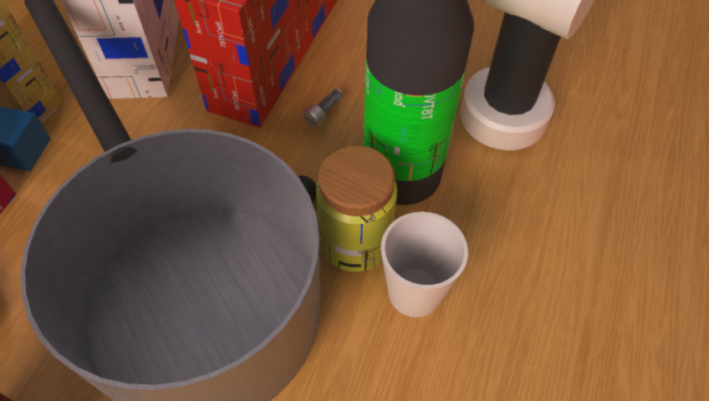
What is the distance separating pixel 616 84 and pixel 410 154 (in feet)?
0.95

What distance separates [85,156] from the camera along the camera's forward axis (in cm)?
61.1

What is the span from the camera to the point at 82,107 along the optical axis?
49.1 centimetres

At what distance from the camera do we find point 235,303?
0.53 meters

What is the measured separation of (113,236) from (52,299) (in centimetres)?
8.9

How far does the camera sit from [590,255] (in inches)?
21.95

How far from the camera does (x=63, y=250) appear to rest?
18.66 inches

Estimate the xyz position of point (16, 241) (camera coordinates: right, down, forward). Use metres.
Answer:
(-0.301, 0.036, 0.561)

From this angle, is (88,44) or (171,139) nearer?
(171,139)

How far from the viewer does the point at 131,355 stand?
1.645 ft

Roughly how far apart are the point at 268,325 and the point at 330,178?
0.14 meters

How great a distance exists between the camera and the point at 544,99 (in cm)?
60.9

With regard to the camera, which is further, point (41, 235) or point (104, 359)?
point (104, 359)

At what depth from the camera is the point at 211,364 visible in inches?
19.60

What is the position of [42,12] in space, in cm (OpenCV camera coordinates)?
(-25.6, -15.4, 51.5)

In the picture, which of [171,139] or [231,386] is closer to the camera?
[231,386]

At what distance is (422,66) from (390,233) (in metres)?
0.13
